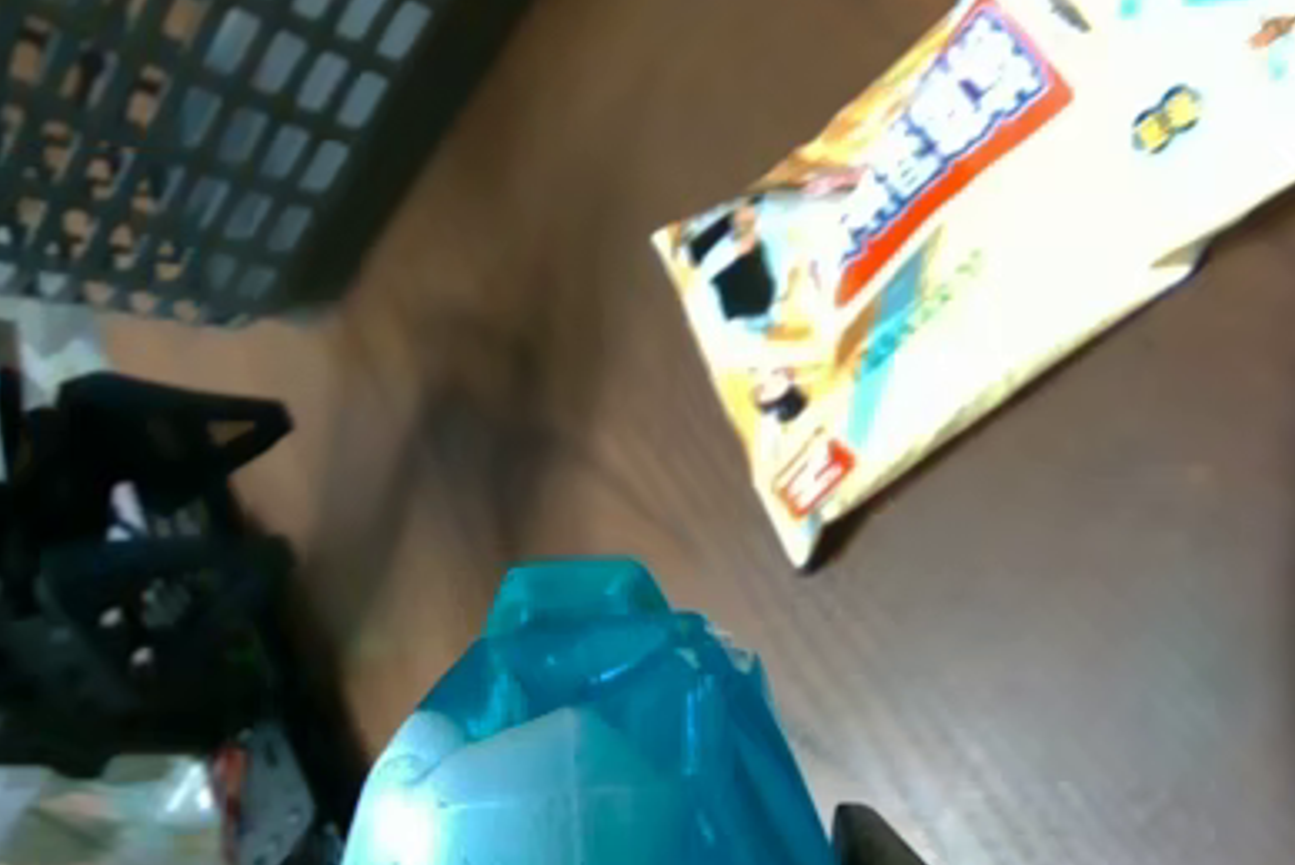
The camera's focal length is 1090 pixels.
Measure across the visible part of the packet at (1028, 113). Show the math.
True size ≈ 9.3 cm
Opposite edges: (955, 10), (1158, 296)
Apparent size = √((1158 - 955)² + (296 - 10)²) = 351 px
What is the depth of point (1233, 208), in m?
0.250
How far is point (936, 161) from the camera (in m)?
0.293
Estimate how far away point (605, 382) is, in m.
0.428
